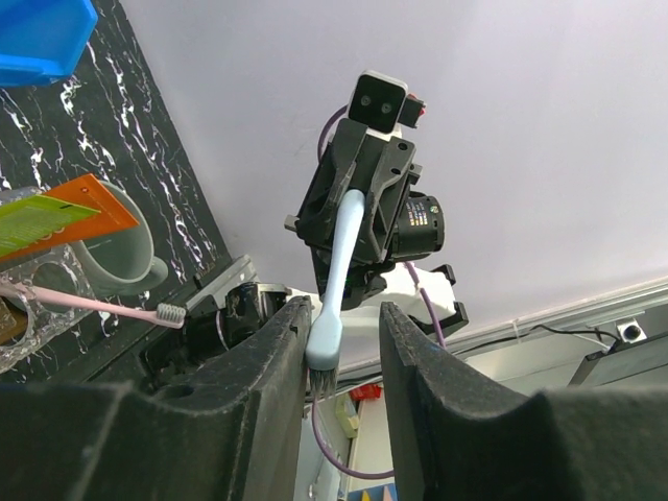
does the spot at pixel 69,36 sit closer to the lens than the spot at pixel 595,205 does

Yes

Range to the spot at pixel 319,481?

Around 35.2 inches

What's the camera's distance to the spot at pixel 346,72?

Around 30.5 inches

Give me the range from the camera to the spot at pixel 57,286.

Around 12.6 inches

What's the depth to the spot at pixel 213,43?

Around 31.1 inches

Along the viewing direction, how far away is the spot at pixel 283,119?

Around 31.9 inches

